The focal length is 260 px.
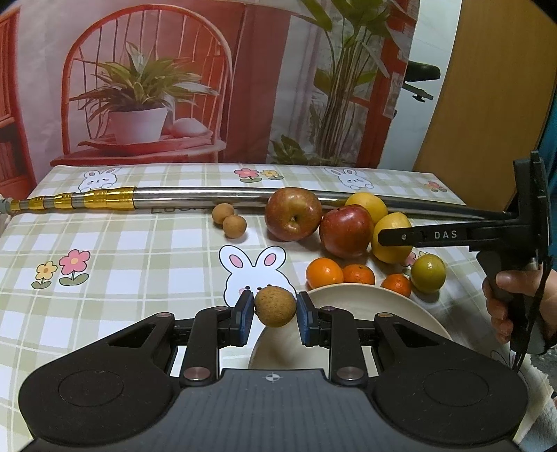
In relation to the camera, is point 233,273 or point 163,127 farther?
point 163,127

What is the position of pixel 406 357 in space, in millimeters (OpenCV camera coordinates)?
(39, 36, 62)

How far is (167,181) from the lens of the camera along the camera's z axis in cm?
35.4

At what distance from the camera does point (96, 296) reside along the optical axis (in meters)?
0.192

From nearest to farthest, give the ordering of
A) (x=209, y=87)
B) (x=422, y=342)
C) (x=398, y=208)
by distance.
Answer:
1. (x=422, y=342)
2. (x=398, y=208)
3. (x=209, y=87)

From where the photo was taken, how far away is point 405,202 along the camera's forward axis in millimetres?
364

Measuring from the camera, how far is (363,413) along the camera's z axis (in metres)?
0.044

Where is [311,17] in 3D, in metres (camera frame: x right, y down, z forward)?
(0.088, -0.482, 0.420)

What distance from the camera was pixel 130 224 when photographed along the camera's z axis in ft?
0.895

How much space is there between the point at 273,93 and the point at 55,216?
19.67 inches

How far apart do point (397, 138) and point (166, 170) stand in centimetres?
94.0

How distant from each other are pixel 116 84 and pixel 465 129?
31.02 inches

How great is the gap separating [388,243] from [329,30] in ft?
1.736

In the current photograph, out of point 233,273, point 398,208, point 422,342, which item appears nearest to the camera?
point 422,342

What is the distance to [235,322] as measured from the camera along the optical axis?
100 millimetres

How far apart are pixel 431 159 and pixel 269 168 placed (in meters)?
0.454

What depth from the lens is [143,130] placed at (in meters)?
0.491

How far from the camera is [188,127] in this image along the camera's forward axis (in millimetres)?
525

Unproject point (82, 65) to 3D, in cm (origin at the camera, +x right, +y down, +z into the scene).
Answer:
(-38.9, -34.8, 33.3)

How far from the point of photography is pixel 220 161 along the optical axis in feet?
1.990

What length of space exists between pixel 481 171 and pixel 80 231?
30.08 inches

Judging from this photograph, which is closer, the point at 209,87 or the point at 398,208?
the point at 398,208

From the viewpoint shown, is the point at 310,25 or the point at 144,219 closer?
the point at 144,219
